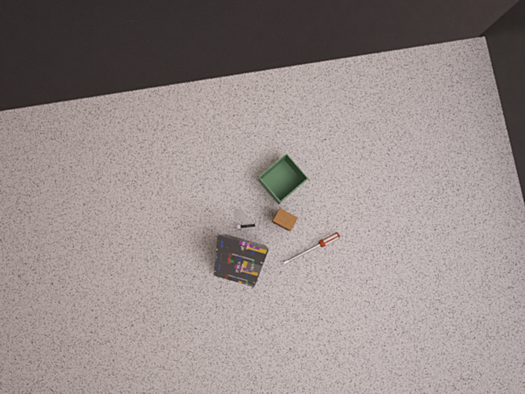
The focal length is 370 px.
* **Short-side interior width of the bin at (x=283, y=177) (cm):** 6.2
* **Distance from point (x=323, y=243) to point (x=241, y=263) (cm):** 18.2
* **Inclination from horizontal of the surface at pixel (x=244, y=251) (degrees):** 62
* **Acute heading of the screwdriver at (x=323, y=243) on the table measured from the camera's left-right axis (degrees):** 27
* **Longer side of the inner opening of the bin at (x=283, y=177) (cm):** 7.0
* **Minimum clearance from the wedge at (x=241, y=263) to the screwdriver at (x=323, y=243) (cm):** 4.2
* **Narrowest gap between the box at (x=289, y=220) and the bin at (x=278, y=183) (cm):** 1.1
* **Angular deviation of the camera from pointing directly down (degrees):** 6
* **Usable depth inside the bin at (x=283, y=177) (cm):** 5.6
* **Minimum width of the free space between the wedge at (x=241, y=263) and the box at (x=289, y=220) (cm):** 4.8
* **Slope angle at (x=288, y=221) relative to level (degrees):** 0
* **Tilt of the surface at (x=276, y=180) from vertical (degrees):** 90
